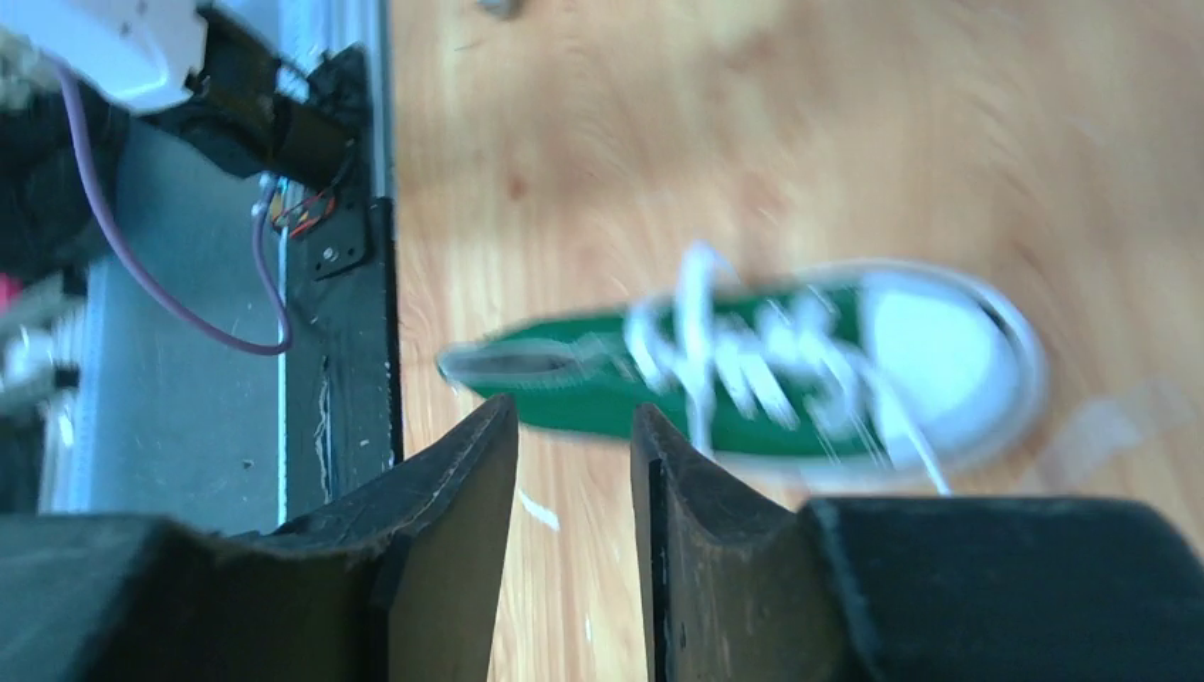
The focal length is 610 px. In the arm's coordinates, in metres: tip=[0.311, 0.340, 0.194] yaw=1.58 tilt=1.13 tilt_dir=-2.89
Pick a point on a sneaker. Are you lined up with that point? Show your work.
Sneaker: pixel (851, 377)
Spot straight below the gripper: (727, 433)
Gap right in the picture ~ 0.053 m
Gap up in the picture ~ 0.020 m
Picture right, in the arm's axes = (cos(yaw), sin(yaw)) = (cos(1.58), sin(1.58)) = (-0.009, 1.000)
Picture up, in the arm's axes = (-sin(yaw), cos(yaw)) = (-1.000, -0.009)
Move = gap right * picture right + gap up * picture up = 0.053 * (-0.009, 1.000) + 0.020 * (-1.000, -0.009) = (-0.020, 0.053) m
New position = tip + move = (0.311, 0.340) + (-0.020, 0.053) = (0.291, 0.393) m
Distance to move = sqrt((-0.020)**2 + 0.053**2) = 0.057 m
Lined up (within 0.02 m)? 0.057 >= 0.02, so no
